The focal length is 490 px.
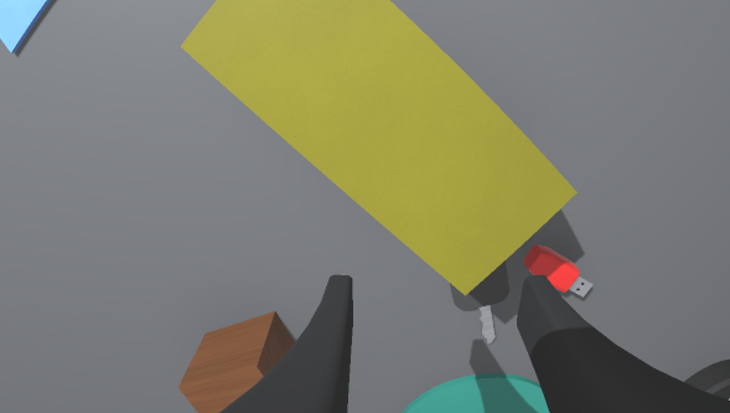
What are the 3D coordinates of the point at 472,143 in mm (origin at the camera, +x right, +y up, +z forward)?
(32, 19, 140)

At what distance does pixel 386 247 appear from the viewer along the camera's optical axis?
22.0cm

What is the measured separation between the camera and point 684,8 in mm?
174

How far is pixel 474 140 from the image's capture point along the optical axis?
140 millimetres

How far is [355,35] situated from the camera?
0.130 meters

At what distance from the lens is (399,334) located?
0.237 meters

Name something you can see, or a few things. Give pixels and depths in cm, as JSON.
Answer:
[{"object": "cube", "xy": [233, 362], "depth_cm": 20.4}, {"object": "plug", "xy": [557, 269], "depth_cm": 20.7}, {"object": "key", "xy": [485, 298], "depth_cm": 22.5}, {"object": "block", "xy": [377, 107], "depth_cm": 13.7}]

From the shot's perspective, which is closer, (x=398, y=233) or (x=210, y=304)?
(x=398, y=233)

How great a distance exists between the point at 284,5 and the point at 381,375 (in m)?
0.191

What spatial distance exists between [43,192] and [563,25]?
0.261 m

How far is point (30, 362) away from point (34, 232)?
10.6cm

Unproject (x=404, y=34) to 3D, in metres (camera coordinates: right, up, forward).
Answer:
(0.011, 0.048, 0.129)

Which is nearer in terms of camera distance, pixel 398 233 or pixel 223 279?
pixel 398 233

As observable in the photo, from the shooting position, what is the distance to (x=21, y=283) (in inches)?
9.36

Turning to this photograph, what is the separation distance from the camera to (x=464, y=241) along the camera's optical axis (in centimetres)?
15.1

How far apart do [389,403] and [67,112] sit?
0.225 meters

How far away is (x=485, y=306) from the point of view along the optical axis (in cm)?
22.7
